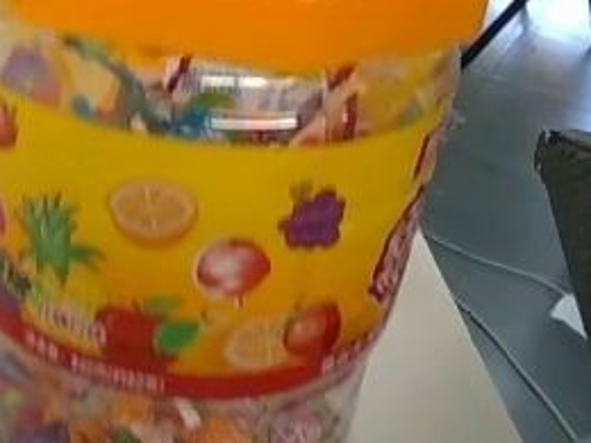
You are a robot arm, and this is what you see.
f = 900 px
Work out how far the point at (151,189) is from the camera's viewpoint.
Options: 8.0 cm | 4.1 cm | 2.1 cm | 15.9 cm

15.9 cm

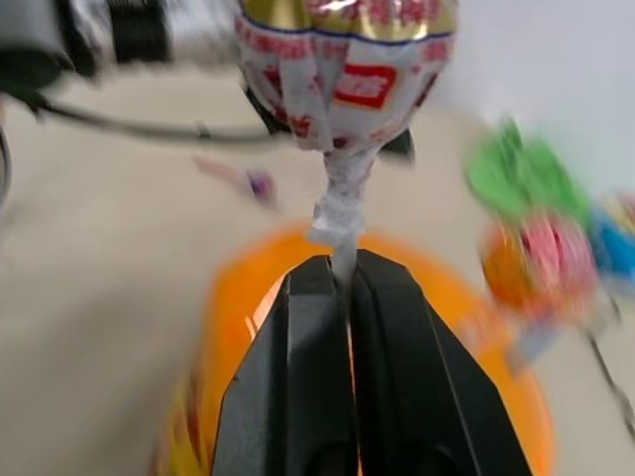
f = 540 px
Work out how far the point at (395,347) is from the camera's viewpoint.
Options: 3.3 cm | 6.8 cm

6.8 cm

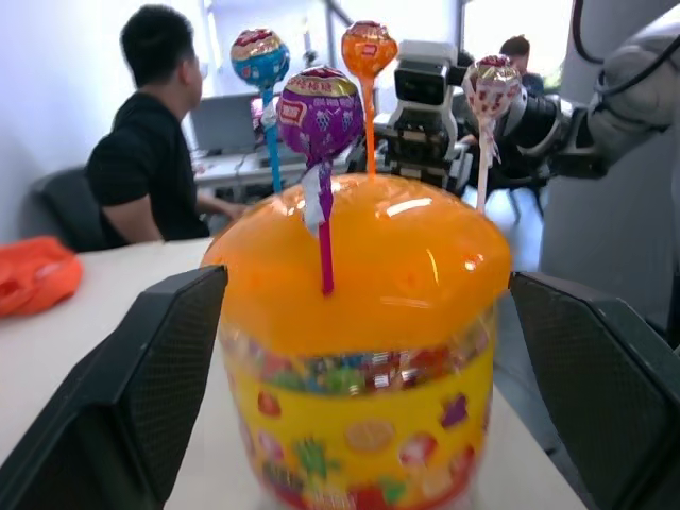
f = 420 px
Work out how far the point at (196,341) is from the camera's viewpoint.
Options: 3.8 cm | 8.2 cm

8.2 cm

